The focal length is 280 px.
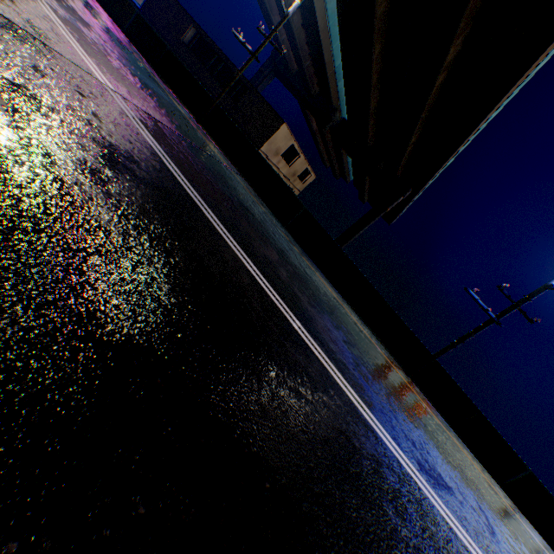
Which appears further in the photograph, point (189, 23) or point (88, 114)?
point (189, 23)

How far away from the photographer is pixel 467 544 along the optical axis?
4.67m

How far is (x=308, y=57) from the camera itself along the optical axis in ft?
124

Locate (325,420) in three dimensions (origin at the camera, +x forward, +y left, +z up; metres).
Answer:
(3.76, -0.66, -1.94)

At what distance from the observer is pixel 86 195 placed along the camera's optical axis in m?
2.98

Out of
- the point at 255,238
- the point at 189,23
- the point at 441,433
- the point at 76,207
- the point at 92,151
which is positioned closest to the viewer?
the point at 76,207

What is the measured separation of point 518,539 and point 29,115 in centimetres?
1386

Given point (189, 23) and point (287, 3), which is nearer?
point (189, 23)

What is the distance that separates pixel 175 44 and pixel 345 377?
108ft

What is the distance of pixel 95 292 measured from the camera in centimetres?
223

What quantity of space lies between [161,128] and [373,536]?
912 cm

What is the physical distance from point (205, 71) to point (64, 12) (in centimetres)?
2060

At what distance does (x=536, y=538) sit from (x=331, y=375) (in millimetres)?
12017

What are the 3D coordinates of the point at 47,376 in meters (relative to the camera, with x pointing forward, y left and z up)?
(1.58, 1.31, -0.57)

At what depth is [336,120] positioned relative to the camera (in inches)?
1882

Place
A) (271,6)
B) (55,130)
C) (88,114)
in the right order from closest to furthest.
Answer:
(55,130)
(88,114)
(271,6)

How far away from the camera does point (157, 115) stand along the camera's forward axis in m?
8.20

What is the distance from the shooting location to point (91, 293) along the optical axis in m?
2.19

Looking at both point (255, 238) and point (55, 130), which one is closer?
point (55, 130)

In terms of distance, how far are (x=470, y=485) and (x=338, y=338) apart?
5.58 m

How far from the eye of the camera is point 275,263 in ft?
23.9

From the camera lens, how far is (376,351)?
10.1 m

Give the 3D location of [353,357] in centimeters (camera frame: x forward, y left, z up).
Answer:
(707, -196, -204)
